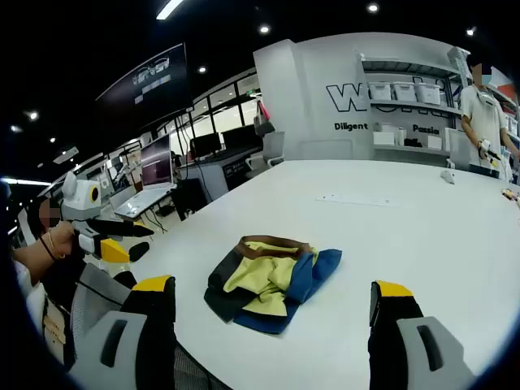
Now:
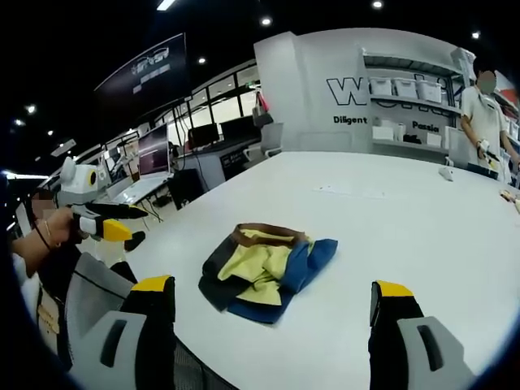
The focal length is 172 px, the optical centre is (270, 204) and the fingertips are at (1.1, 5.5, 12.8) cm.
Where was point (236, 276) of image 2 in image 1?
[241, 288]
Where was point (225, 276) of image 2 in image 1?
[231, 288]
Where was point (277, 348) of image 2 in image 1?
[283, 357]
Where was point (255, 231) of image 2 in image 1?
[260, 244]
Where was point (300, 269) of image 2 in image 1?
[305, 280]
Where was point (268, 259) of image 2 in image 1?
[273, 271]
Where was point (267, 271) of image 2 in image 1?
[273, 283]
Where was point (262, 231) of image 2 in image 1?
[266, 243]
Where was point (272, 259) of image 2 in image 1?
[277, 271]
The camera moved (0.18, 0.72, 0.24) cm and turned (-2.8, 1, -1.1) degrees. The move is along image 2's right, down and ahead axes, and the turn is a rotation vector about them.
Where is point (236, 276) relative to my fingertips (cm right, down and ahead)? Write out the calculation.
Match in image 1: (241, 288)
Lens distortion: small
Corrected for the turn = (241, 288) rotated by (2.8, -1, 1.1) degrees = (237, 277)
Parallax in x = 237 - 236 = 1 px, too small to triangulate
Depth by eye: about 27.3 cm
Right of the camera: about -5.9 cm
Down from the camera: about 12.5 cm
From the fingertips = (right, down, depth) - fingertips = (-5.9, 12.5, 27.3) - (1.1, 5.5, 12.8) = (-7.0, 7.0, 14.5) cm
Is that point where the fingertips would close? no
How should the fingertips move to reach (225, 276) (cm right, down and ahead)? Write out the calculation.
Match in image 1: (231, 288)
Lens distortion: small
Corrected for the turn = (231, 288) rotated by (2.8, -1, 1.1) degrees = (227, 277)
Parallax in x = 227 - 225 = 2 px, too small to triangulate
Depth by eye: about 26.6 cm
Right of the camera: about -7.6 cm
Down from the camera: about 12.3 cm
From the fingertips = (right, down, depth) - fingertips = (-7.6, 12.3, 26.6) - (1.1, 5.5, 12.8) = (-8.7, 6.8, 13.8) cm
Is that point where the fingertips would close? no
